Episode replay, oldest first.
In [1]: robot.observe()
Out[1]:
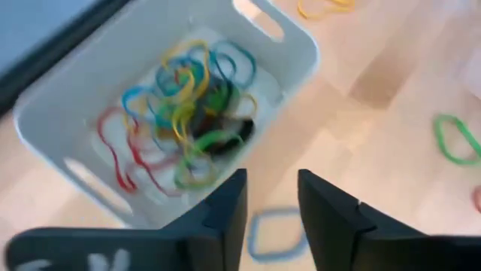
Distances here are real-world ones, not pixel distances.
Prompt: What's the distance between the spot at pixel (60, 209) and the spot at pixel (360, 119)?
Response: Approx. 32 centimetres

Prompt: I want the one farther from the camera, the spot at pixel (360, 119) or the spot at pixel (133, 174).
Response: The spot at pixel (360, 119)

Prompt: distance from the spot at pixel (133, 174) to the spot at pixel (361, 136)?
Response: Approx. 24 centimetres

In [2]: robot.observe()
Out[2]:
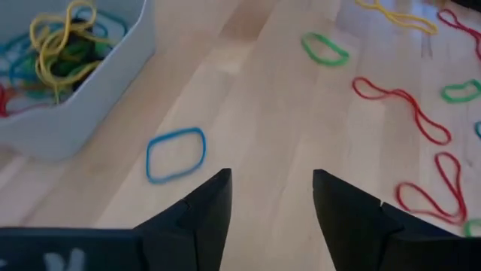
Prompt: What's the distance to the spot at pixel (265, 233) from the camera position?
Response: Approx. 22 centimetres

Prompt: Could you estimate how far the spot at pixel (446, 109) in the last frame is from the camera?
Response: Approx. 32 centimetres

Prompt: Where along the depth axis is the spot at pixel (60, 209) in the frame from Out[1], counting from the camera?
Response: Approx. 22 centimetres

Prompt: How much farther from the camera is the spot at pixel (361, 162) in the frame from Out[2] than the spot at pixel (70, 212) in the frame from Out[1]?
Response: 5 centimetres

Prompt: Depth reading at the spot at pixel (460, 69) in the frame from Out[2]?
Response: Approx. 37 centimetres

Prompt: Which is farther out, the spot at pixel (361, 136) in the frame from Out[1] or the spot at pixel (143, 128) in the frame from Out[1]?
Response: The spot at pixel (361, 136) in the frame from Out[1]

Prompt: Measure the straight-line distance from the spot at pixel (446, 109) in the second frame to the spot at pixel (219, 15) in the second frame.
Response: Approx. 33 centimetres

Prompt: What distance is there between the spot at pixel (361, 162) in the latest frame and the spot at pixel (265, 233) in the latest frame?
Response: Approx. 13 centimetres

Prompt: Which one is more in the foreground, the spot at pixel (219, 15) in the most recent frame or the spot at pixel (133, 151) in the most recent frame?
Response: The spot at pixel (133, 151) in the most recent frame

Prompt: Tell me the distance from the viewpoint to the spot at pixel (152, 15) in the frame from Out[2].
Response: Approx. 25 centimetres

